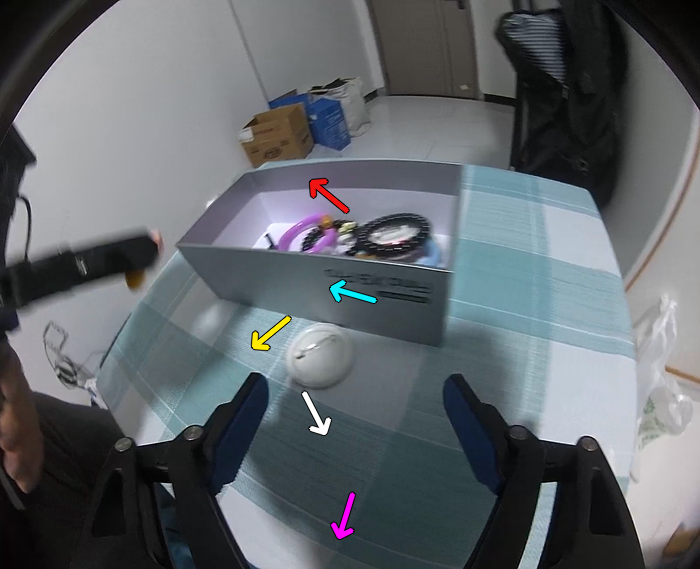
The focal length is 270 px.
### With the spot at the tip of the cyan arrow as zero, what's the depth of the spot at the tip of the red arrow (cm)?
6.4 cm

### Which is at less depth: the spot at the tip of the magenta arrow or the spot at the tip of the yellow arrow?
the spot at the tip of the magenta arrow

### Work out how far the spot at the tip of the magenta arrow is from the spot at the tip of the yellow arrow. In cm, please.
12.9 cm

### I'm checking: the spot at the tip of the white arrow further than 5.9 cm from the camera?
yes

